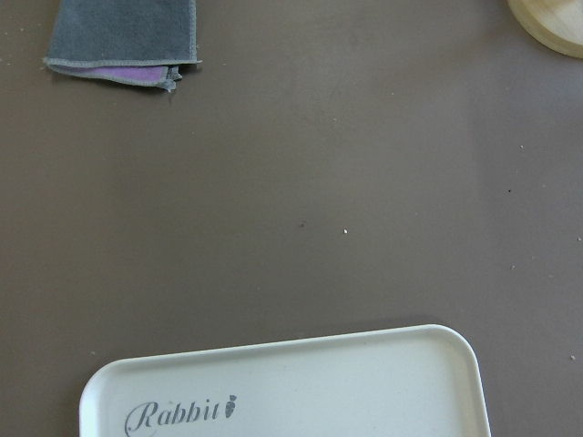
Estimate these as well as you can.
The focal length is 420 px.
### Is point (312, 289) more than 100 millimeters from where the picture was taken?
yes

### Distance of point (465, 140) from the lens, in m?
0.378 meters

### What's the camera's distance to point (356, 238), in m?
0.359 meters

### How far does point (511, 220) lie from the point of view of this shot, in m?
0.364 meters

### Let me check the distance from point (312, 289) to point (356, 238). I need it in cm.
5.7 centimeters

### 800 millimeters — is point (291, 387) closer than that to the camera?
yes

